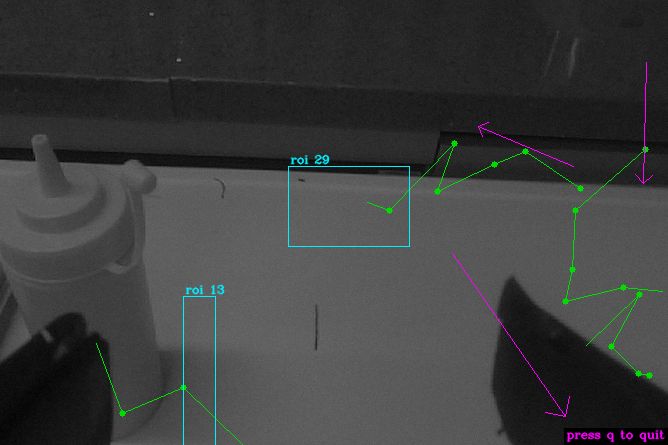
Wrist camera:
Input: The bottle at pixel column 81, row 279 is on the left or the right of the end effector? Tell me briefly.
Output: Left for the bottle at pixel column 81, row 279.
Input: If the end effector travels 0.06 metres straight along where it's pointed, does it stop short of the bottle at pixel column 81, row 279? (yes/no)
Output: yes
